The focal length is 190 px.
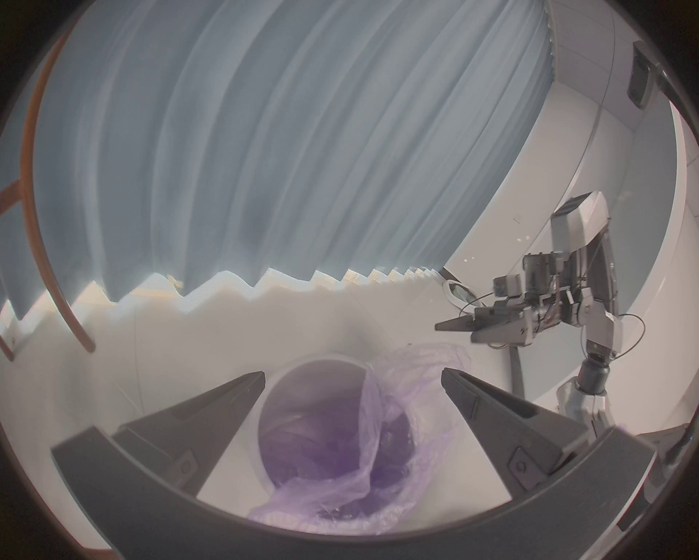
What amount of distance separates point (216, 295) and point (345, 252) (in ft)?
1.64

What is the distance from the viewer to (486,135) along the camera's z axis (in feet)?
2.29

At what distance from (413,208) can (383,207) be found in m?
0.23

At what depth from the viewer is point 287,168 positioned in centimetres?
37.9

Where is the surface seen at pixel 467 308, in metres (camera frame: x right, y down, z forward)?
(0.987, 0.231, 1.408)

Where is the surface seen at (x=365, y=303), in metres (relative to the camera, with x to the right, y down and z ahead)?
(0.076, 0.108, 0.882)

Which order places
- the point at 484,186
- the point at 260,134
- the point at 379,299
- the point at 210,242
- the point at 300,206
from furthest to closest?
the point at 484,186 > the point at 379,299 > the point at 300,206 > the point at 210,242 > the point at 260,134

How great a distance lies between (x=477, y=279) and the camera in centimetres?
168.9

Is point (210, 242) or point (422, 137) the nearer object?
point (210, 242)

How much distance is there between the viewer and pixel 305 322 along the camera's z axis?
2.101ft

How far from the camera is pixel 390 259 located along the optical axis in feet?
3.45

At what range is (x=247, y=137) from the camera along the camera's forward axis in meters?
0.32

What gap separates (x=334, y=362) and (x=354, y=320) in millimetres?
496

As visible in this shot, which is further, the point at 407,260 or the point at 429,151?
the point at 407,260

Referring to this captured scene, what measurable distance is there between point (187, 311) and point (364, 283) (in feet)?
2.63

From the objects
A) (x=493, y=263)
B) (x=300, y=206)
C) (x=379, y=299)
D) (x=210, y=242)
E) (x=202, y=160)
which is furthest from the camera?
(x=493, y=263)

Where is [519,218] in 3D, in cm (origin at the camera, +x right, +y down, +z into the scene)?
(162.9, -60.0, 137.1)

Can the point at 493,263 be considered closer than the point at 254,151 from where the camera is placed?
No

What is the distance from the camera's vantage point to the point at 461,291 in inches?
63.46

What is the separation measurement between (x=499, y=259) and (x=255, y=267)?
6.591 ft

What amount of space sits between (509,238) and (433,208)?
1214mm

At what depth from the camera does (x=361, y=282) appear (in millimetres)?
1017

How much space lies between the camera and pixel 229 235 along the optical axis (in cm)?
46.1
